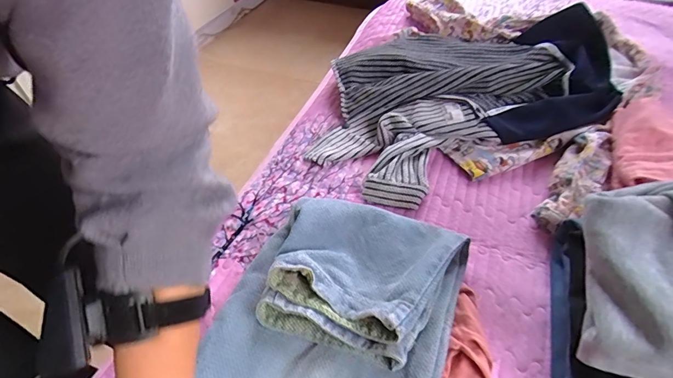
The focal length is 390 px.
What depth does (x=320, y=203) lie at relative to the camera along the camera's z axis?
0.49 metres

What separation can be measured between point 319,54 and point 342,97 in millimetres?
1072

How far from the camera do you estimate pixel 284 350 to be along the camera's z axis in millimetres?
401

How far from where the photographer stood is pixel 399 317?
37.9 cm

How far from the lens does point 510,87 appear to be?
0.65m

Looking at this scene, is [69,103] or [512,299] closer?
[69,103]

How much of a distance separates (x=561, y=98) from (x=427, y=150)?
0.703 feet

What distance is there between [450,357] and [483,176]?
272 mm

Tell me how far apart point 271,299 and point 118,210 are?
19.9cm

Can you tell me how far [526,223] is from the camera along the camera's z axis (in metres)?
0.53

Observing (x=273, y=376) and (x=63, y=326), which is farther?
(x=273, y=376)

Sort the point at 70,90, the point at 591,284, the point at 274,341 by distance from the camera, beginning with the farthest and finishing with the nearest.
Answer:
the point at 274,341
the point at 591,284
the point at 70,90

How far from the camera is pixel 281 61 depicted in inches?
66.72

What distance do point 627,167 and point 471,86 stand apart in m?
0.24

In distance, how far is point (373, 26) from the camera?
2.745ft

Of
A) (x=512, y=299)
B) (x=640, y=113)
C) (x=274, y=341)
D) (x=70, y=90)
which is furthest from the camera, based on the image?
(x=640, y=113)

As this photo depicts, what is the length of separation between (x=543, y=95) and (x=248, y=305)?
550 millimetres

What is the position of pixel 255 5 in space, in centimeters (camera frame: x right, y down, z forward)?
(-40.9, -93.1, 199.9)

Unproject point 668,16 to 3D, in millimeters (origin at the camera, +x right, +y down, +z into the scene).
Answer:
(647, -336, 768)

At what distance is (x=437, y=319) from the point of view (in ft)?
1.34

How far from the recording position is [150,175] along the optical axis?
0.26m

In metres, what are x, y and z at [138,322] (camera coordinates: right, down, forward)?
(-0.132, 0.089, 0.263)

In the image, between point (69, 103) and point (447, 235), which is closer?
point (69, 103)
